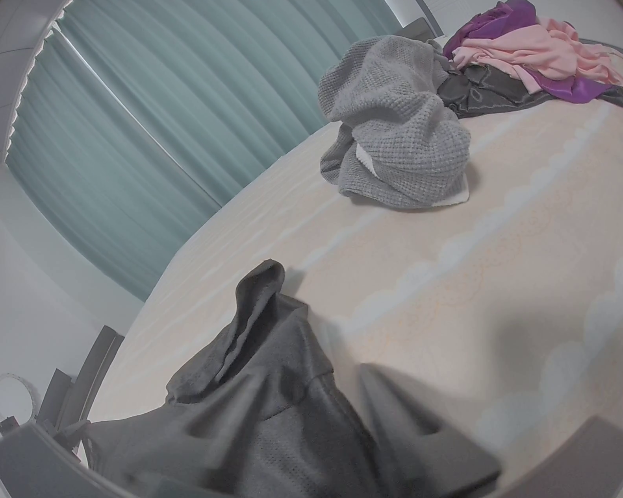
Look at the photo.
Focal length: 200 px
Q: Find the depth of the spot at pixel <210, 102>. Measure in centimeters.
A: about 102.1 cm
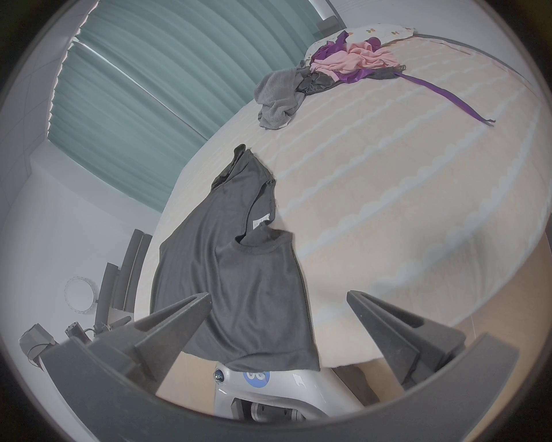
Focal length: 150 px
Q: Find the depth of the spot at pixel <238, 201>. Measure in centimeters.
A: about 31.8 cm
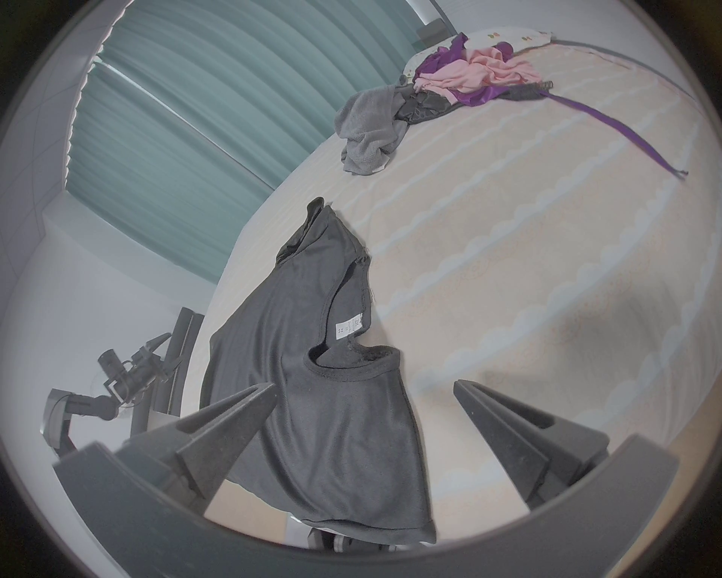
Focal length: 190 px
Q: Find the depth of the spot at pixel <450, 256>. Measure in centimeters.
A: about 16.6 cm
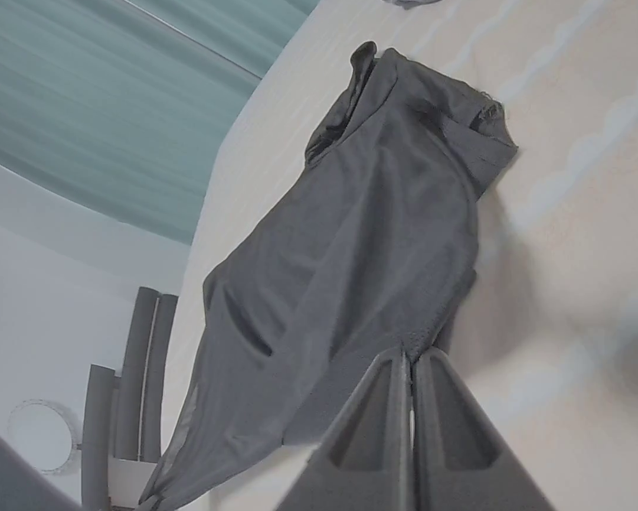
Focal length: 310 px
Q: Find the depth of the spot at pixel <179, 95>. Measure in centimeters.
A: about 158.5 cm
